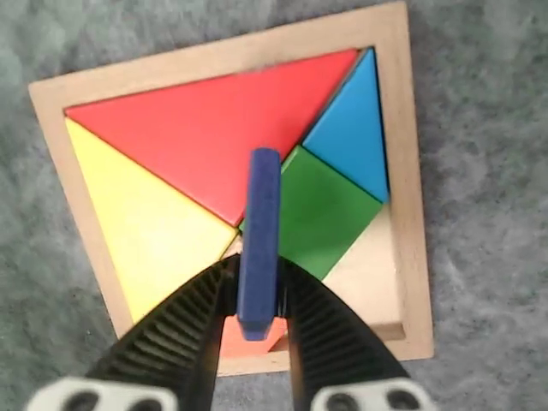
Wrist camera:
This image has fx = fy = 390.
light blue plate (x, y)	Not visible.
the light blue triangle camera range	123 millimeters.
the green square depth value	132 millimeters.
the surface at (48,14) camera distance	134 millimeters.
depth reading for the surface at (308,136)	125 millimeters.
